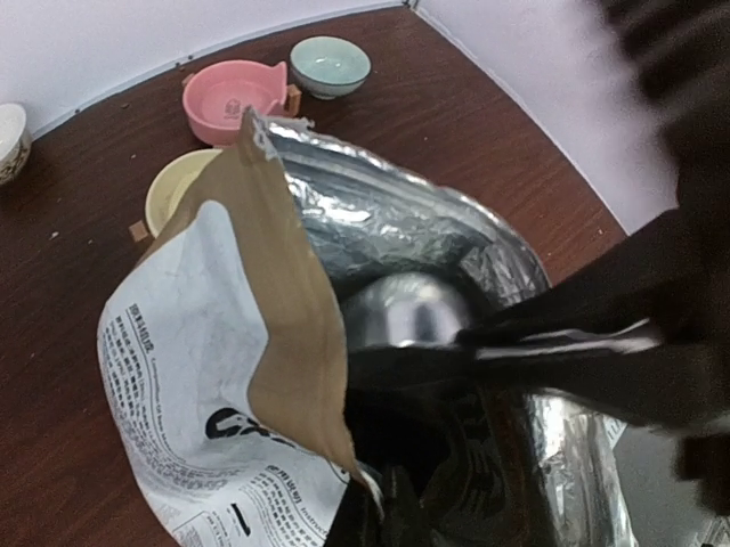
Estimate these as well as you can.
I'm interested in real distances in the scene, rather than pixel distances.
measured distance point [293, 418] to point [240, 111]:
44.4cm.
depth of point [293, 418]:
10.1cm.
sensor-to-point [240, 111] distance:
43.1cm.
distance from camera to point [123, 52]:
40.0cm.
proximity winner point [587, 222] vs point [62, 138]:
Point [62, 138].
